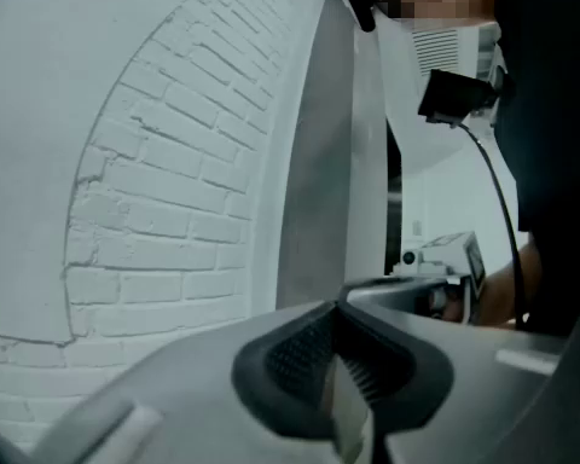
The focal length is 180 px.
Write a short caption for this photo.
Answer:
A wide-angle view over a gripper beside a painted brick wall, with a person in dark clothing on the right.
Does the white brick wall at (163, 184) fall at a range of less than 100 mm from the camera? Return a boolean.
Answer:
False
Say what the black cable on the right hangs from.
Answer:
The black cable hangs from a small dark rectangular device.
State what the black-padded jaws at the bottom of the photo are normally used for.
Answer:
They are normally used for gripping and holding objects.
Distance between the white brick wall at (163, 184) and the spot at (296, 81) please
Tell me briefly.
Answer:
roughly 604 mm
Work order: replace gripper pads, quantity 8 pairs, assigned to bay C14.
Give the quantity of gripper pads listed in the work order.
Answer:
The work order lists 8 pairs of gripper pads.
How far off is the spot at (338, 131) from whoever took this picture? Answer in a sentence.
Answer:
I'd estimate 449 mm.
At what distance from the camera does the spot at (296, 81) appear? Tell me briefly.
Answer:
Close to 574 mm.
